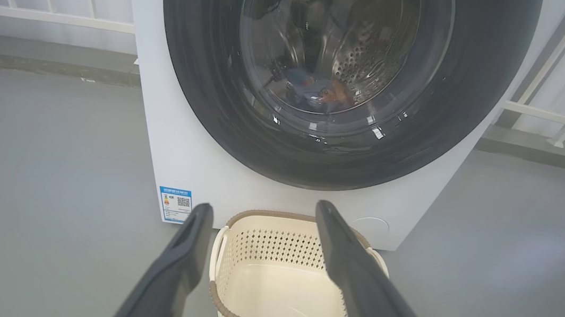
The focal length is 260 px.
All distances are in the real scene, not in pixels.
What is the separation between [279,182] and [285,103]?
0.461 ft

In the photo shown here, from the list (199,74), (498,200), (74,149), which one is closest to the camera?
(199,74)

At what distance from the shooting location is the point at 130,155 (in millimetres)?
778

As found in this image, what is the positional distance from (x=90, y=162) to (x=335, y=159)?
0.70 m

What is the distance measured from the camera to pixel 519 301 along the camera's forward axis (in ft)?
2.02

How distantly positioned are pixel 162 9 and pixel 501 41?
0.44 meters

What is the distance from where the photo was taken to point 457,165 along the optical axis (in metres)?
0.50

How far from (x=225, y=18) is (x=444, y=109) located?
335 mm

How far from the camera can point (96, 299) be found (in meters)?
0.45

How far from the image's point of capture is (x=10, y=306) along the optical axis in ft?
1.33

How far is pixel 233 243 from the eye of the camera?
51.4 cm

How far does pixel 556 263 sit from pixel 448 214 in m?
0.31

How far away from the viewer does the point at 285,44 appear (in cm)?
41.0

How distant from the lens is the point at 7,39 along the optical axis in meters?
1.11

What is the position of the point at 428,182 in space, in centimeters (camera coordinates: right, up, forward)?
(28.4, -4.7, 52.1)

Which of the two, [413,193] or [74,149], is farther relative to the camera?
[74,149]

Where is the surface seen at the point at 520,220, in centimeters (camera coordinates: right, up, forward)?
(79.8, -20.8, 88.6)

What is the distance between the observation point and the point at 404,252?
0.67 metres

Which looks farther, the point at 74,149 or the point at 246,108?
the point at 74,149

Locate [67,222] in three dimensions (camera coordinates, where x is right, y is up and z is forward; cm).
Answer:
(-48.3, -14.4, 55.7)

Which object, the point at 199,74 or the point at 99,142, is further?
the point at 99,142

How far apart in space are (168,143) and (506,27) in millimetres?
520

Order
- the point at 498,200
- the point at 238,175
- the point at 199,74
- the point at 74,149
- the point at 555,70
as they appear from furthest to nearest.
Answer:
the point at 555,70 → the point at 498,200 → the point at 74,149 → the point at 238,175 → the point at 199,74
